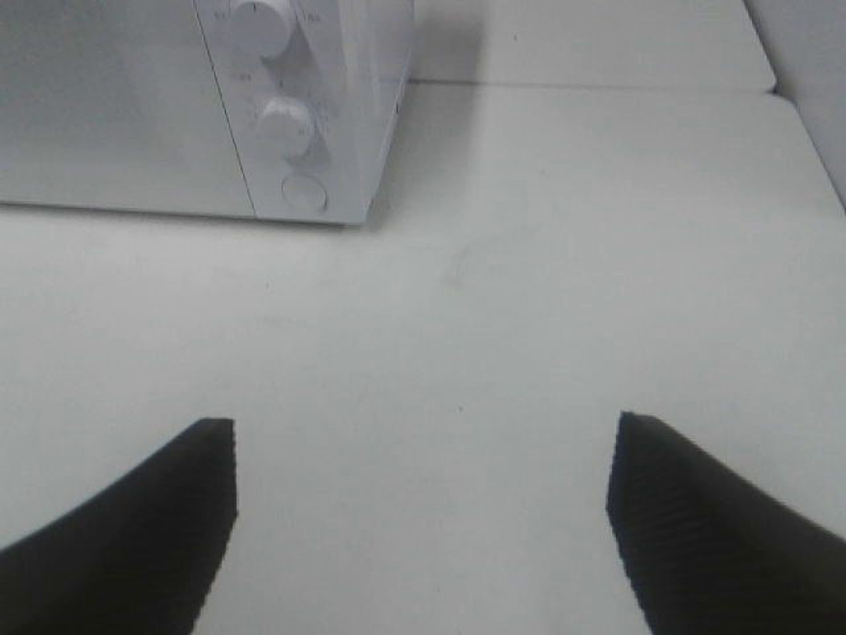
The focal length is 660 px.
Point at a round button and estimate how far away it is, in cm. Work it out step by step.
Pixel: (304, 192)
Endpoints: (283, 193), (325, 193)
Apparent size = 325 - 283 = 42 px
Physical size ≈ 3.4 cm
Distance = focal length * physical size / apparent size = 660 * 3.4 / 42 = 53.4 cm
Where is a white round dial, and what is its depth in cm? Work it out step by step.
Pixel: (262, 23)
Endpoints: (233, 29), (294, 29)
Apparent size = 294 - 233 = 61 px
Physical size ≈ 3.7 cm
Distance = focal length * physical size / apparent size = 660 * 3.7 / 61 = 40.0 cm
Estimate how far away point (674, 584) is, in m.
0.097
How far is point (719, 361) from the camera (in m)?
0.457
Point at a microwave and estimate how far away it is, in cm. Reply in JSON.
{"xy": [245, 109], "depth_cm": 46.6}
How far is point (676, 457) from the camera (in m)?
0.099
